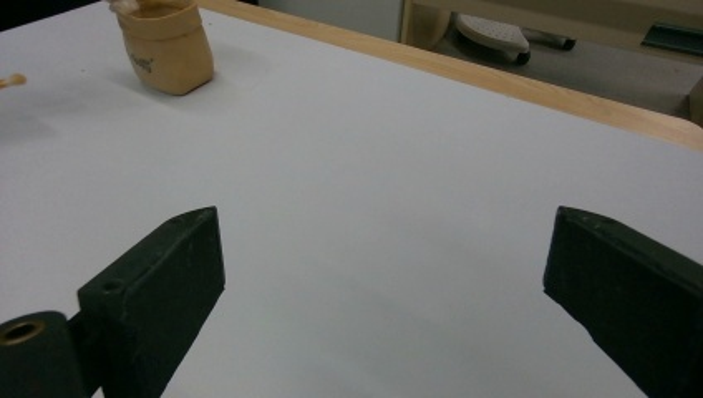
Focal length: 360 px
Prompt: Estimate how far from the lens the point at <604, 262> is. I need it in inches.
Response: approximately 3.1 in

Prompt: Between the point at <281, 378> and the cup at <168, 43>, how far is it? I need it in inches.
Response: approximately 12.3 in

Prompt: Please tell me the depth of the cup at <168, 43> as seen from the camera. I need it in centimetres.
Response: approximately 33.5 cm

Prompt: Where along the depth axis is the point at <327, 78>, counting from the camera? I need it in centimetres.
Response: approximately 39.7 cm

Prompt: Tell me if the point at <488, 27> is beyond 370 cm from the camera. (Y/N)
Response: N

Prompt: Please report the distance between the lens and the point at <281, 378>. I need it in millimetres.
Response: approximately 184 mm

